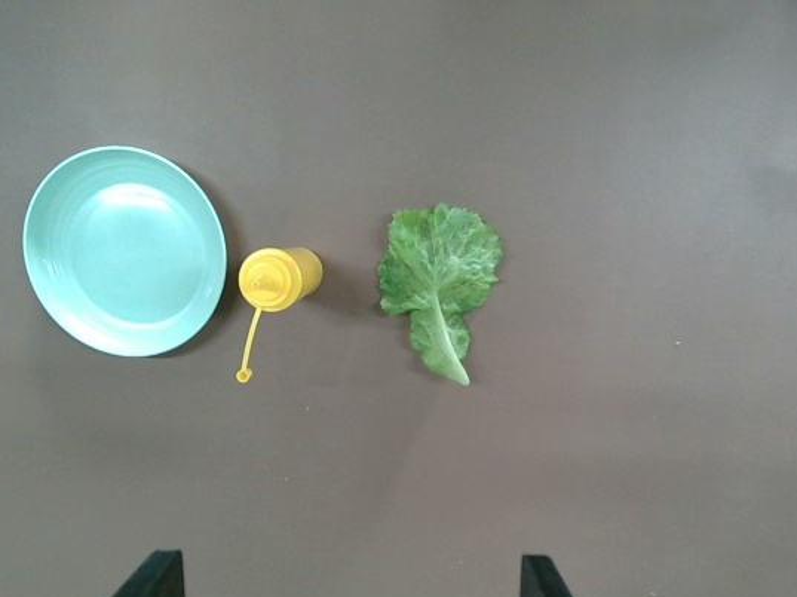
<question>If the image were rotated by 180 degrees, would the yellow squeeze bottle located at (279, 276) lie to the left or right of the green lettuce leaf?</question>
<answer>right</answer>
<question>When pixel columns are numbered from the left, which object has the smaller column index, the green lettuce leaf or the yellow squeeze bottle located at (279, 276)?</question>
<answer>the yellow squeeze bottle</answer>
